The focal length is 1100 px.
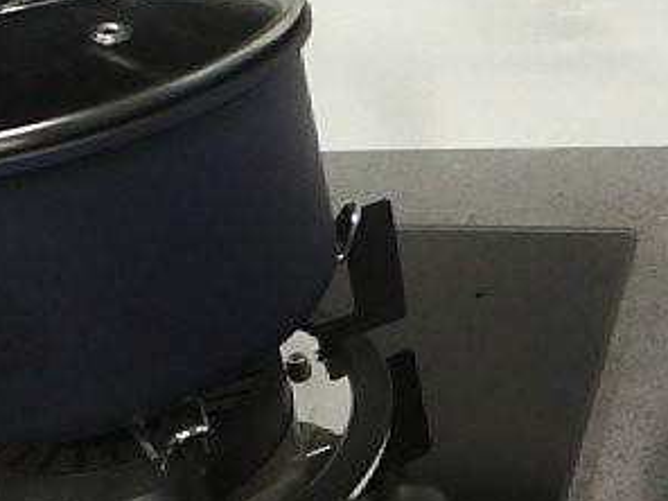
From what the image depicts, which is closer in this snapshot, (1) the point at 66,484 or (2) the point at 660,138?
(1) the point at 66,484

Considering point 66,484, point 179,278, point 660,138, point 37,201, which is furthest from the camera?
point 660,138

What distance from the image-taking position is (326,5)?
1.934 feet

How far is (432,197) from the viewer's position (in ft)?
1.803

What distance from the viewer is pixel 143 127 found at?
0.863ft

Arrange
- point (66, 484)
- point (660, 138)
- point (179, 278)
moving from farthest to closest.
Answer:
point (660, 138) → point (66, 484) → point (179, 278)

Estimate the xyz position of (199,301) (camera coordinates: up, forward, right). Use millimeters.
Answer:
(-13, 291, -35)

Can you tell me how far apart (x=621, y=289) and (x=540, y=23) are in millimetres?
182

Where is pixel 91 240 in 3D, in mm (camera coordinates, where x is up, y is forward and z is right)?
(2, 269, -58)

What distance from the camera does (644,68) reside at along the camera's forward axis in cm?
55.6

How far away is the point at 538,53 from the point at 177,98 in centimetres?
34.0

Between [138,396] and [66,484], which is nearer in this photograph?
[138,396]

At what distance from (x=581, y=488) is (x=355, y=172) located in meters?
0.287

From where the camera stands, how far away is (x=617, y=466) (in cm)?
34.7

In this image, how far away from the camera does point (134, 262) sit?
0.277 metres

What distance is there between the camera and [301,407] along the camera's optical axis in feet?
1.264

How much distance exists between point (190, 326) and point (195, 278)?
1.3 centimetres

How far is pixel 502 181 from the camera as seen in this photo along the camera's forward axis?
21.66 inches

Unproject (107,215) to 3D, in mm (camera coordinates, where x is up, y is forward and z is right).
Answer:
(8, 268, -54)

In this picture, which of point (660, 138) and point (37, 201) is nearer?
point (37, 201)

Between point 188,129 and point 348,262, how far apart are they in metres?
0.136

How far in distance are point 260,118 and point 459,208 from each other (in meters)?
0.255

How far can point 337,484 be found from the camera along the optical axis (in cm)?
34.4
